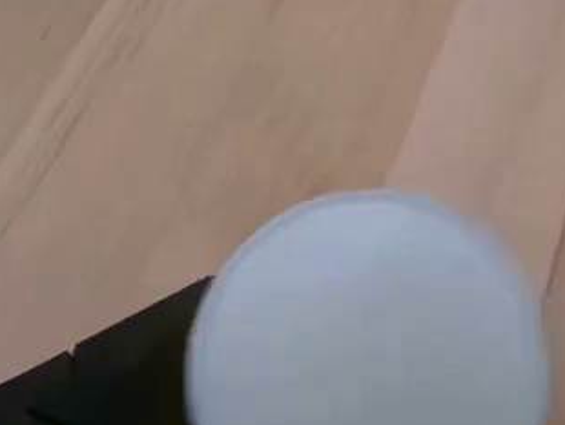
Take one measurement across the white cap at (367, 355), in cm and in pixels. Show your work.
Physical span: about 4.7 cm
Edge pixels: (186, 355), (545, 355)
Span in pixels = 545 - 186 = 359 px
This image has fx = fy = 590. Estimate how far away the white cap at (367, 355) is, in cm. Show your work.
Distance from the camera = focal length * physical span / span in pixels = 590 * 4.7 / 359 = 7.7 cm
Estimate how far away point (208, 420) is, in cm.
7.3
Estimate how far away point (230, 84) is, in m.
0.17
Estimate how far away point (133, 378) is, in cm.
7.1
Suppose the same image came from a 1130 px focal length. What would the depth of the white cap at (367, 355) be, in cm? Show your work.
Distance from the camera = focal length * physical span / span in pixels = 1130 * 4.7 / 359 = 14.8 cm
